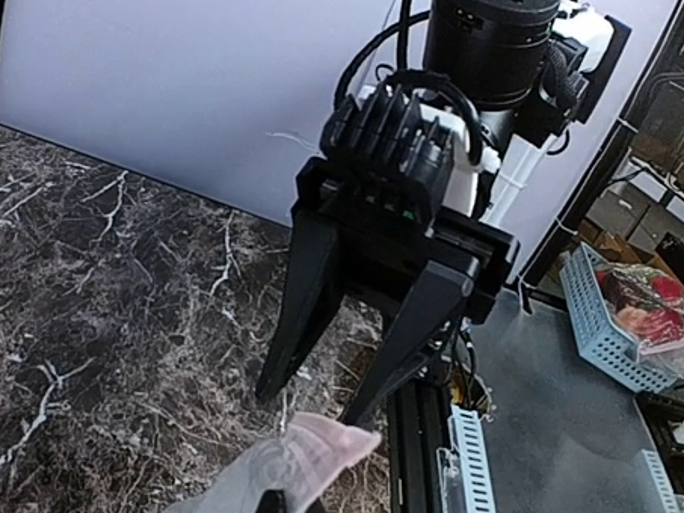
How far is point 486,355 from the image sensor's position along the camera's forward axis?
0.720 meters

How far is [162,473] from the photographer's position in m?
0.389

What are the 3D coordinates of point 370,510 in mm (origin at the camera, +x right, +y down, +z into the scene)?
(32, 236, 444)

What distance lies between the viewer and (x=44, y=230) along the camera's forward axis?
1.795ft

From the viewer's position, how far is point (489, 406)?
0.630 meters

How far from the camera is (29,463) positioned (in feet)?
1.099

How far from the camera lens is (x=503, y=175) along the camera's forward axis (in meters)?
0.537

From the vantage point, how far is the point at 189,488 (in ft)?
1.277

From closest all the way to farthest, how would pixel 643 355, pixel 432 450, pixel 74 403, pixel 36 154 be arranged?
pixel 74 403 < pixel 432 450 < pixel 36 154 < pixel 643 355

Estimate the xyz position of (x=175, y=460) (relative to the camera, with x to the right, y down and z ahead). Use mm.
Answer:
(-138, 176, 403)

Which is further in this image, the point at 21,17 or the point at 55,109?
the point at 55,109

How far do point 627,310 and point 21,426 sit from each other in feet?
2.859

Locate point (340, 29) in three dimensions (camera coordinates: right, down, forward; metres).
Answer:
(0.003, -0.316, 0.677)

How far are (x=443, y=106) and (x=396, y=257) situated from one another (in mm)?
74

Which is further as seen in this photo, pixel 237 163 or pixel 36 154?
pixel 237 163

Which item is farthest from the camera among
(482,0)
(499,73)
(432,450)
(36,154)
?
(36,154)

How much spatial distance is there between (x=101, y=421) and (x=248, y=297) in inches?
9.97

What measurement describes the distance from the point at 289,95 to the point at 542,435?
1.942 ft

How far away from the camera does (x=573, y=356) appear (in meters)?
0.817

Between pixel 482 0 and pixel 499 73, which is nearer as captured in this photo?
pixel 482 0

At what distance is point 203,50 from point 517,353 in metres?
0.650

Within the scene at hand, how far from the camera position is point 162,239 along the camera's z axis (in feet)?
2.064

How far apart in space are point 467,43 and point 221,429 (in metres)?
0.388
